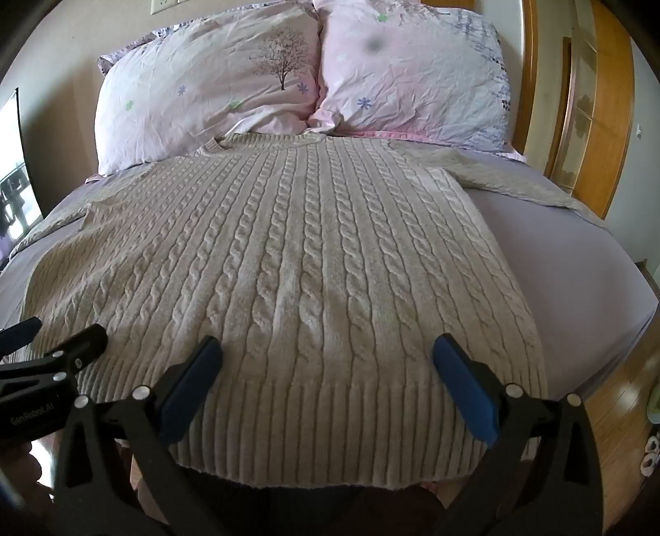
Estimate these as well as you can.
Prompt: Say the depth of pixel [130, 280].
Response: 158 millimeters.

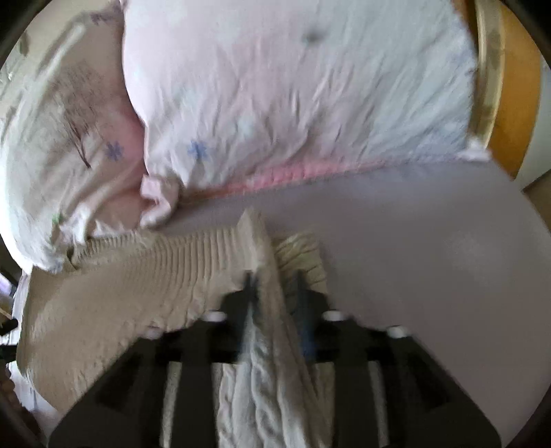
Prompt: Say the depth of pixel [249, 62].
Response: 150 millimeters.

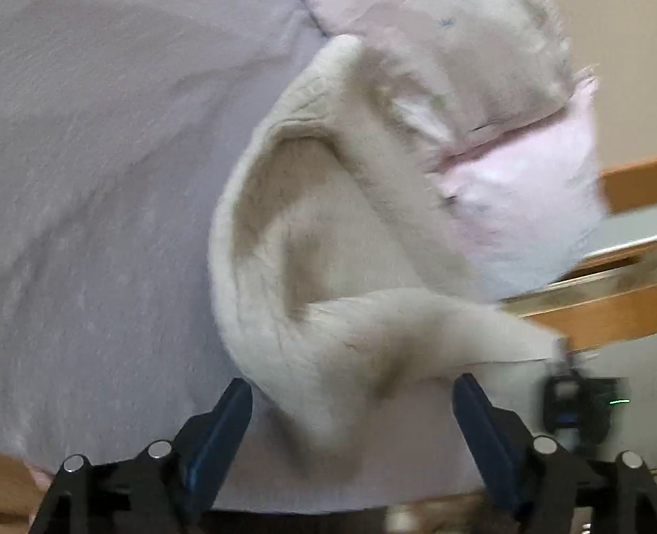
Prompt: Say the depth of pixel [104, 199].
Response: 123 millimeters.

